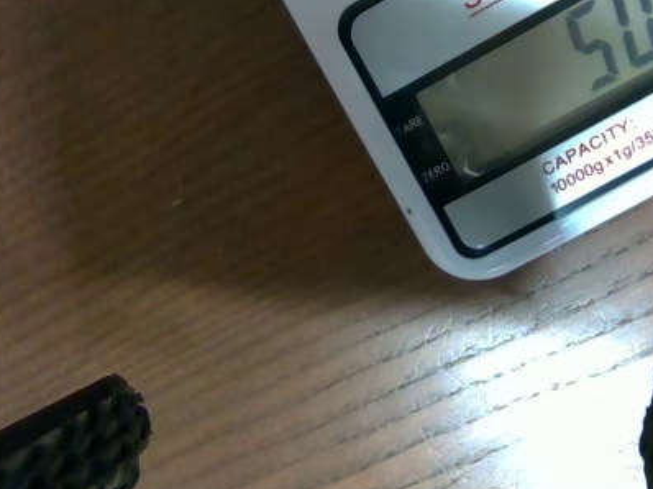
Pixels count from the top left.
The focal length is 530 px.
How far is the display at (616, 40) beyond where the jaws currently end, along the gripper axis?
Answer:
Close to 3.6 cm.
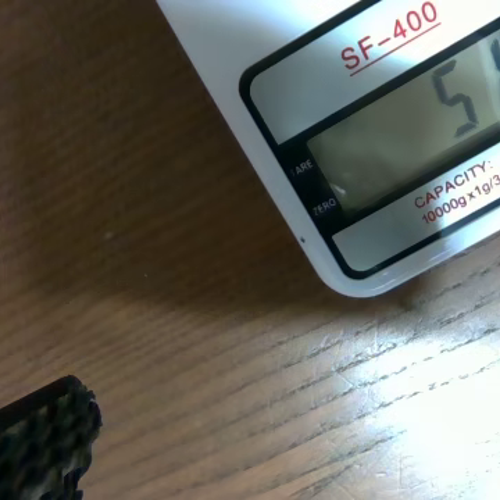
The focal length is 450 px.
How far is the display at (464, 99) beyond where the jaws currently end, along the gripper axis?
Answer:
Close to 3.6 cm.
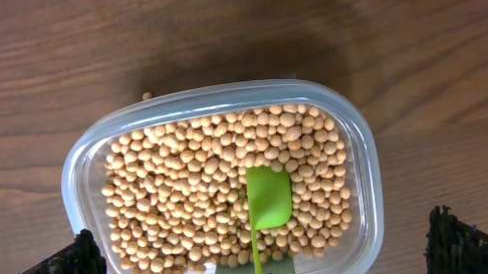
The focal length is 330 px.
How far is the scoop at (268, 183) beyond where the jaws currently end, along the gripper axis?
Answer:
Close to 7.7 cm.
